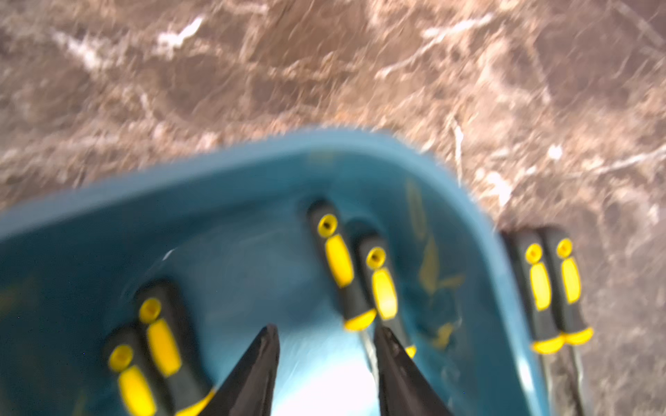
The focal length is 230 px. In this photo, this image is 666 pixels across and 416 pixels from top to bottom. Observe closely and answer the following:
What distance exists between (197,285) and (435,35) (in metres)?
0.19

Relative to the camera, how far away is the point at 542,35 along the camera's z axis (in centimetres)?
14.6

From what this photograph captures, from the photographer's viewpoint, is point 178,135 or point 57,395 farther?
point 178,135

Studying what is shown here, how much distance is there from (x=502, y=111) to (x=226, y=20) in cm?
16.9

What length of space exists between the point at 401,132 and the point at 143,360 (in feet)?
0.54

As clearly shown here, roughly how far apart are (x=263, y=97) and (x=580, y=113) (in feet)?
0.64

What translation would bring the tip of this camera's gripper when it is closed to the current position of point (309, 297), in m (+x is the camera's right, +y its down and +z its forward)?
(-0.008, -0.006, 0.027)

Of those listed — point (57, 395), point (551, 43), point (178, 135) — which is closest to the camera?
point (57, 395)

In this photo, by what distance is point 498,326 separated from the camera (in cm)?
6.7

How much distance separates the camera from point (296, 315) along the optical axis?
12.2cm

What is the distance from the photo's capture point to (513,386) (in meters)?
0.07

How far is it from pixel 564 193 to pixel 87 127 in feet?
0.90

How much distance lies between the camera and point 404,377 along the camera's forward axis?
0.226 feet

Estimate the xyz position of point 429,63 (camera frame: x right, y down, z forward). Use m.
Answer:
(0.062, -0.080, 0.139)

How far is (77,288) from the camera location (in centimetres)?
8.9

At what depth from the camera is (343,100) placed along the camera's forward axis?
133mm

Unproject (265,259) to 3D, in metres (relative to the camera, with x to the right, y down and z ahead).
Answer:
(-0.031, 0.026, 0.122)

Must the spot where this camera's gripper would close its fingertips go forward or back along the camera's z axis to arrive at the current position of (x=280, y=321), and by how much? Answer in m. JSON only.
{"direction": "forward", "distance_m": 0.026}

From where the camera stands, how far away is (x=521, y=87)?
0.471 feet

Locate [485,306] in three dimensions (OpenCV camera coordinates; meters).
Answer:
(0.048, 0.028, 0.070)

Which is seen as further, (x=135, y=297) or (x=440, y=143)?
(x=440, y=143)

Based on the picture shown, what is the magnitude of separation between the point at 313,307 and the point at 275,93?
0.364ft

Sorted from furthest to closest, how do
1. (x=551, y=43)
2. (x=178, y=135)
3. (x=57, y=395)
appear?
(x=551, y=43) → (x=178, y=135) → (x=57, y=395)

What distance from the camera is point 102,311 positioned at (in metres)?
0.10

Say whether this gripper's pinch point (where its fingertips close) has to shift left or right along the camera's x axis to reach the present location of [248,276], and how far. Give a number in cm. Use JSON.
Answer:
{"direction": "left", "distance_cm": 4.0}

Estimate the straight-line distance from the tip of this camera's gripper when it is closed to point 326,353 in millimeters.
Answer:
35
